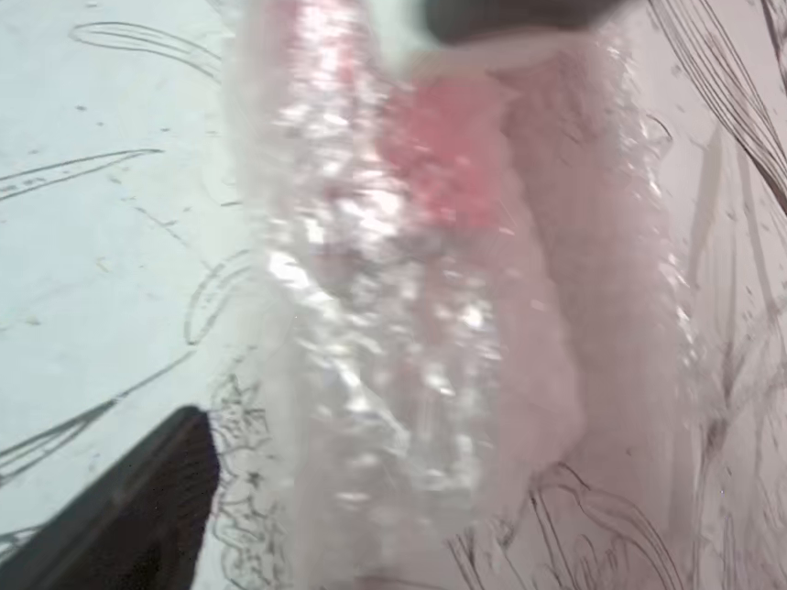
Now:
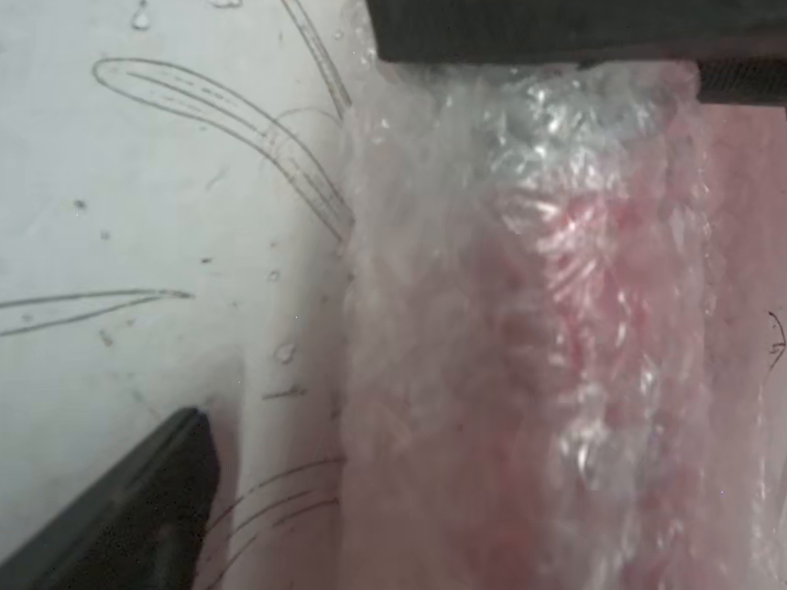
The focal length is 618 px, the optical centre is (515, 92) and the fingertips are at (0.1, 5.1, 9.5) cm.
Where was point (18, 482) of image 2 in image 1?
[82, 259]
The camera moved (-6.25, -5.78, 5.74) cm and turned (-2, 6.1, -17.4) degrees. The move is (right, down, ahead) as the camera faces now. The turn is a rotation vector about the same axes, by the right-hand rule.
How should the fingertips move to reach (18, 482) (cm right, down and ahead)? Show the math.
In image 1: (82, 259)
Lens distortion: small
With the camera's turn undone = (82, 259) rotated by (2, -6.1, 17.4) degrees = (-52, 92)
Shift in y = 92 - 482 = -390 px
Pixels from centre = 92 - 92 = 0 px
Depth = (focal length * move down - pixels from centre * move ahead) / shift = (618 * (-5.78) - 0 * 5.74) / (-390) = (-3572.04 - 0) / (-390) = -3572.04 / (-390) = 9.2 cm
Right of the camera ~ -7.4 cm
Down from the camera ~ 5.4 cm
Offset = (right, down, depth) - fingertips = (-7.4, 5.4, 9.2) - (0.1, 5.1, 9.5) = (-7.5, 0.3, -0.3) cm
Would the fingertips close on that exact spot? no
